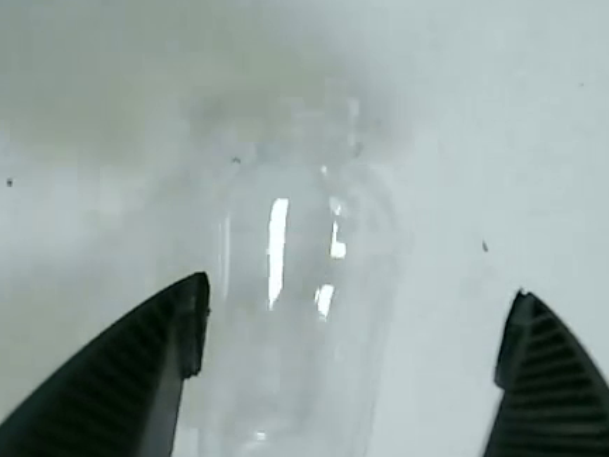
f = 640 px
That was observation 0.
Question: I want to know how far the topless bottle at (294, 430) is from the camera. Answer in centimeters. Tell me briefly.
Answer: Its depth is about 18.4 cm.

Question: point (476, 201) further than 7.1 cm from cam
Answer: yep

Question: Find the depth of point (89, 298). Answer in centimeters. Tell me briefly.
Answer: About 15.7 cm.

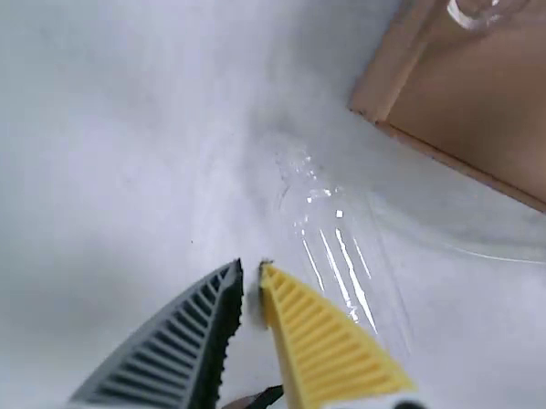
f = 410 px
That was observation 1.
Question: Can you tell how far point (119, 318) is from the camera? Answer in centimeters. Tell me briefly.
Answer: Around 21.7 cm.

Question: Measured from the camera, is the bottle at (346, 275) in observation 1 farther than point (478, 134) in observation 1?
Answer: yep

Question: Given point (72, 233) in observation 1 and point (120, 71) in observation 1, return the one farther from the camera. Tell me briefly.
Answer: Point (72, 233) in observation 1 is farther.

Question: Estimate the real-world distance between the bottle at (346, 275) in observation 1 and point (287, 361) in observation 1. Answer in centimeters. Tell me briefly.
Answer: Close to 11.4 cm.

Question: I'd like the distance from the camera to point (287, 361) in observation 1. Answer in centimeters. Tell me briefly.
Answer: Looks like 10.0 cm.

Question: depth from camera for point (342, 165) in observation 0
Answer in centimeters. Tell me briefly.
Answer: 15.3 cm or so.

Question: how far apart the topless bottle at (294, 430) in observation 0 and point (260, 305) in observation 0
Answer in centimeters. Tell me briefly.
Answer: I'd say 4.3 cm.

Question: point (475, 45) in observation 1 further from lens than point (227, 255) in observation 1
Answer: nope

